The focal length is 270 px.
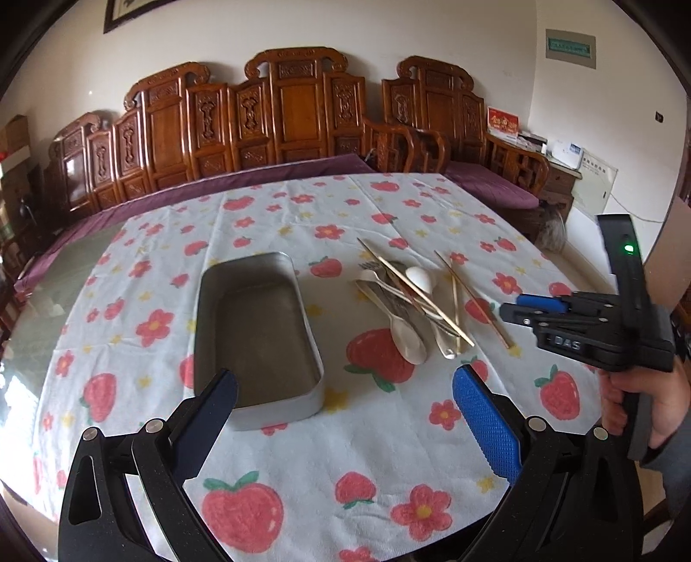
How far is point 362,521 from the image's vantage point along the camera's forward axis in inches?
6.49

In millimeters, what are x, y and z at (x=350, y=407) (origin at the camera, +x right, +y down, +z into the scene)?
(5, 113, 248)

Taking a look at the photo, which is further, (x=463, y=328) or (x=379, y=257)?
(x=379, y=257)

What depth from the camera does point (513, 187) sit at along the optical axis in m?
1.067

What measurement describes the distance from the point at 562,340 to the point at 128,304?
55.7 centimetres

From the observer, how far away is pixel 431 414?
241mm

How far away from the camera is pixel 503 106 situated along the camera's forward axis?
126.1cm

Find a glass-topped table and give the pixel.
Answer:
(65, 268)

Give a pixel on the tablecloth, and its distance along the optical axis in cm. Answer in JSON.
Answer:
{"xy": [389, 454], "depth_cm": 21.2}

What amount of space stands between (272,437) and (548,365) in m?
0.352

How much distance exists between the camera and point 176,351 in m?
0.284

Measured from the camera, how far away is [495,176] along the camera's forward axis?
3.842ft

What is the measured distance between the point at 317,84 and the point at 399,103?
1.489ft

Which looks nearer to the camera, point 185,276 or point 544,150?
point 185,276

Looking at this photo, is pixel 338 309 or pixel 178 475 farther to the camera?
pixel 338 309

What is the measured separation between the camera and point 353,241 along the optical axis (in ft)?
1.519

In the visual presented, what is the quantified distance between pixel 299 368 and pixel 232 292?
0.158 metres

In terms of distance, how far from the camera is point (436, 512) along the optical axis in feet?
0.544

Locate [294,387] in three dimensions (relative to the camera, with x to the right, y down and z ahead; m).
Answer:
(-0.053, 0.097, 0.264)

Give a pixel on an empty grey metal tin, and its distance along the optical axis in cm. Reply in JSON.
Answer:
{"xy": [255, 333], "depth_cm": 31.1}
